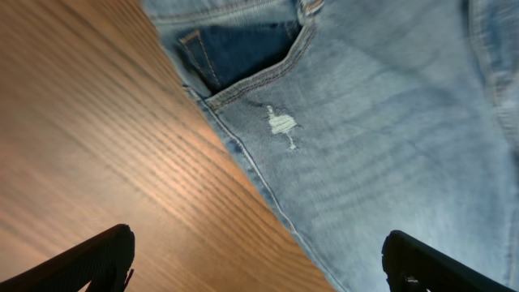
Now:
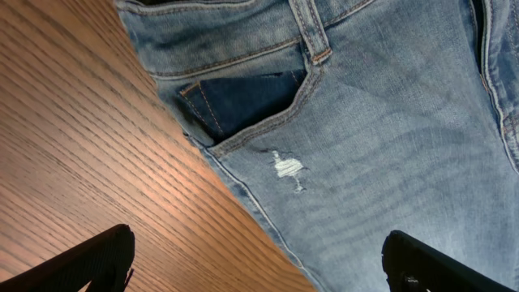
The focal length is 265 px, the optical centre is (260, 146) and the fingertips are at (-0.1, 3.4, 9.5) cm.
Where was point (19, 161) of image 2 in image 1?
[42, 142]
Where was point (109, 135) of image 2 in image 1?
[124, 118]
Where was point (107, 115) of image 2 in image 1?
[122, 99]
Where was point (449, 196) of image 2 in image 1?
[440, 165]
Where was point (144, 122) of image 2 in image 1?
[155, 105]
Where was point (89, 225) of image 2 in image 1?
[104, 203]
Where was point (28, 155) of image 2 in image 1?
[51, 137]
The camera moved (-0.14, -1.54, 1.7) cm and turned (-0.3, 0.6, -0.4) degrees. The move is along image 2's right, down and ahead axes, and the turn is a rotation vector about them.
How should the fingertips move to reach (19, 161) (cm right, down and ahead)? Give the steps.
Same point in image 1: (42, 142)
Lens distortion: small
Corrected for the turn = (42, 142) rotated by (0.3, -0.6, 0.4) degrees = (37, 139)
Shift in y = 139 - 161 = -22 px
Pixels from centre = 139 - 146 = -7 px
Depth = (focal length × move down - pixels from centre × move ahead) / shift = (265 × (-1.54) - (-7) × 1.7) / (-22) = (-408.1 - (-11.9)) / (-22) = -396.2 / (-22) = 18.0 cm
Right of the camera ≈ -16.7 cm
Down from the camera ≈ 1.0 cm
From the fingertips = (right, down, depth) - fingertips = (-16.7, 1.0, 18.0) - (-0.1, 3.4, 9.5) = (-16.6, -2.4, 8.5) cm
Between the fingers? no
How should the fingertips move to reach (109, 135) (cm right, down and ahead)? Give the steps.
Same point in image 1: (124, 118)
Lens distortion: small
Corrected for the turn = (124, 118) rotated by (0.3, -0.6, 0.4) degrees = (121, 115)
Shift in y = 115 - 135 = -20 px
Pixels from centre = 115 - 146 = -31 px
Depth = (focal length × move down - pixels from centre × move ahead) / shift = (265 × (-1.54) - (-31) × 1.7) / (-20) = (-408.1 - (-52.7)) / (-20) = -355.4 / (-20) = 17.8 cm
Right of the camera = (x - centre x) × depth / focal length = (109 - 260) × 17.8 / 265 = -10.1 cm
Down from the camera = (y - centre y) × depth / focal length = (135 - 146) × 17.8 / 265 = -0.7 cm
From the fingertips = (right, down, depth) - fingertips = (-10.1, -0.7, 17.8) - (-0.1, 3.4, 9.5) = (-10.0, -4.1, 8.3) cm
Between the fingers? no
